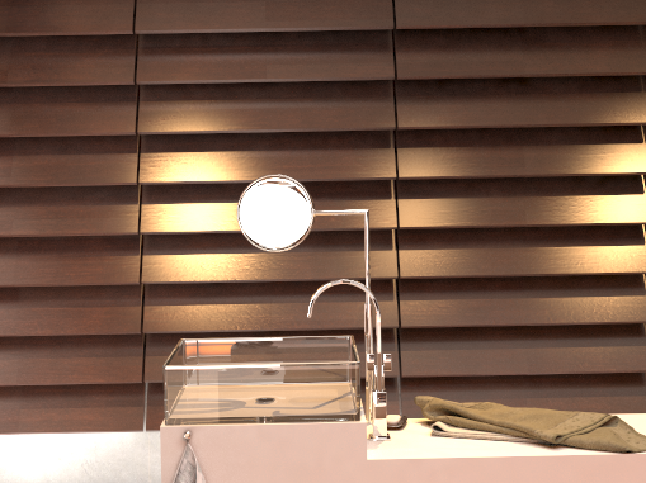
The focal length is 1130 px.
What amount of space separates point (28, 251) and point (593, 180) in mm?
2195

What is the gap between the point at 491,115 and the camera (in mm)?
4262

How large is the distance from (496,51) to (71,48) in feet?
5.32

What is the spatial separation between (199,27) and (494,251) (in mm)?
1408

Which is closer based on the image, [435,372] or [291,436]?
[291,436]

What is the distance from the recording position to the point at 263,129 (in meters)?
4.23

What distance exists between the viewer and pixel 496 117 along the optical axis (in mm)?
4260

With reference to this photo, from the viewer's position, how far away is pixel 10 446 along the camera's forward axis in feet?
14.7

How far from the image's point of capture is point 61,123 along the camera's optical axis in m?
4.23

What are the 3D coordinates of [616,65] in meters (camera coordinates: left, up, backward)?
(-1.11, 0.67, -4.25)

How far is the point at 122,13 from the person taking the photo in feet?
13.9

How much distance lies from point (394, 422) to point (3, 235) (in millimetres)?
2184

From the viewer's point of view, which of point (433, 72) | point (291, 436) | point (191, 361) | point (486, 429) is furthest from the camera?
point (433, 72)

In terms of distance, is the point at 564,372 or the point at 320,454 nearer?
the point at 320,454

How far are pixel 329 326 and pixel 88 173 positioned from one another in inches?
42.7

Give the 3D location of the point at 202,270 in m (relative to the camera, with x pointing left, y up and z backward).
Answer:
(0.46, -0.11, -4.29)

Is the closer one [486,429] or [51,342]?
[486,429]

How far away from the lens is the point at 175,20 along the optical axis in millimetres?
4215

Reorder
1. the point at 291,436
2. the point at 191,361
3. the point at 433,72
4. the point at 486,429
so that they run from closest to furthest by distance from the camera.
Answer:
1. the point at 291,436
2. the point at 486,429
3. the point at 191,361
4. the point at 433,72

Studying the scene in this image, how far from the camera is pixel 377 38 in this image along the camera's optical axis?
4300 mm

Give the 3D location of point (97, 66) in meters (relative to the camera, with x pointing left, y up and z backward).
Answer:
(0.86, 0.66, -4.23)

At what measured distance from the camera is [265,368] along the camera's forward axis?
2.33 metres

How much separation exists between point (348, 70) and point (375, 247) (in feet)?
2.25
